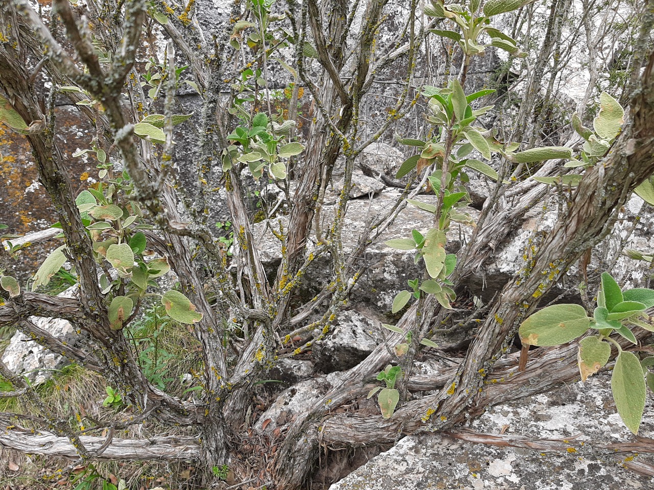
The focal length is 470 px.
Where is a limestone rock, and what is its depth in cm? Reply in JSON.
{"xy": [347, 342], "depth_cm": 82.4}
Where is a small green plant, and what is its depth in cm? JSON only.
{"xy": [388, 391], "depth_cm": 62.0}
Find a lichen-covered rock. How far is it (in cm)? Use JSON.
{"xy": [375, 255], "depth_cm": 88.3}
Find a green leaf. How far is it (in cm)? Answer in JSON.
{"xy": [628, 390], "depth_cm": 41.4}
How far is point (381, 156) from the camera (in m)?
1.26
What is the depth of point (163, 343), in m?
1.00
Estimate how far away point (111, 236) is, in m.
0.55
